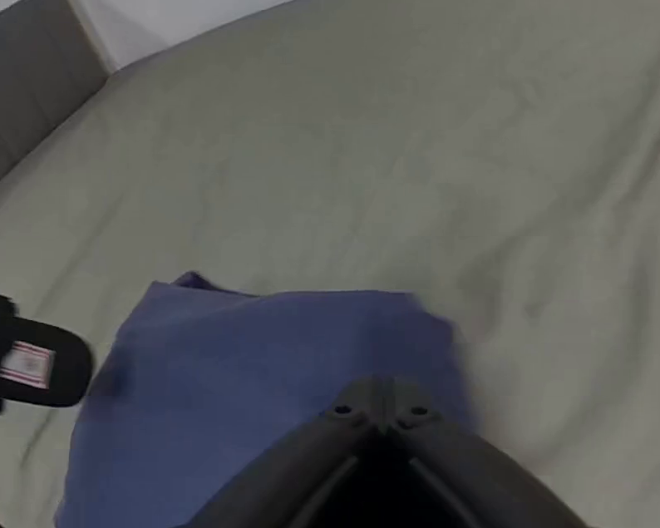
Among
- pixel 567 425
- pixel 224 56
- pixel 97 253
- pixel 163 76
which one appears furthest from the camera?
pixel 163 76

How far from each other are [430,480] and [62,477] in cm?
30.3

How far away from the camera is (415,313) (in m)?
0.232

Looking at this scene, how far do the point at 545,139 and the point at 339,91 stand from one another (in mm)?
268

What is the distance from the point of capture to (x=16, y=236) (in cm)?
59.2

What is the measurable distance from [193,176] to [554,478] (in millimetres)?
445

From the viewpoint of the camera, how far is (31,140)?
1054mm

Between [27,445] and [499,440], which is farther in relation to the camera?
[27,445]

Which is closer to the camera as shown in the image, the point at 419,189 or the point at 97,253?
the point at 419,189

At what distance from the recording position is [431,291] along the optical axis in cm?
27.8

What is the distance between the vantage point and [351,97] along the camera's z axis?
0.501 meters

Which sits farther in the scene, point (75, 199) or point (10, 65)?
point (10, 65)

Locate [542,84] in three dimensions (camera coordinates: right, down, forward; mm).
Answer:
(196, -162, 385)

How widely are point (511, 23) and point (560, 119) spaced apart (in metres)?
0.245

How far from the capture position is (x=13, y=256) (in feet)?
1.802

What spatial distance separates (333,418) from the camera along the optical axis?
3.74 inches

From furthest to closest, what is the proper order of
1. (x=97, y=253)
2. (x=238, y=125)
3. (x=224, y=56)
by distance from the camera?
(x=224, y=56), (x=238, y=125), (x=97, y=253)

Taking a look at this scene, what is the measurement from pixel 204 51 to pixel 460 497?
3.429 ft

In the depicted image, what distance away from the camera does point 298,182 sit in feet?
1.357

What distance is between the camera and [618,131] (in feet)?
1.003

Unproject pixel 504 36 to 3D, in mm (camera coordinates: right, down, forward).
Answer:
(205, -265, 485)

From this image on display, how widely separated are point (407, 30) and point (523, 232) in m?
0.437

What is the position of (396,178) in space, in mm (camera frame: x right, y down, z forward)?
(53, -67, 367)
